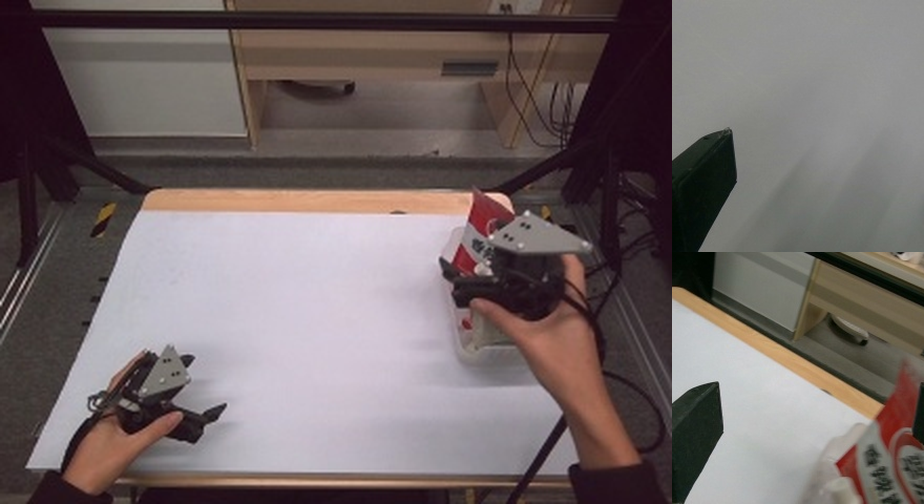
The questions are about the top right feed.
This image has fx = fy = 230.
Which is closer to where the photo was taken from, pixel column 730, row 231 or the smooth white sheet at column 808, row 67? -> Pixel column 730, row 231.
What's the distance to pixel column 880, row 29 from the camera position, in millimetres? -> 180 millimetres.
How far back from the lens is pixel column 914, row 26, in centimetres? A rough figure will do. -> 18 centimetres.
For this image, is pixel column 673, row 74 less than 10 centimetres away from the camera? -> No.
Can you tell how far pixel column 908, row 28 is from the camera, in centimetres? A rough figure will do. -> 18 centimetres.
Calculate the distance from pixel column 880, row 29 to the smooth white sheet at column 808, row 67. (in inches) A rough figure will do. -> 3 inches.
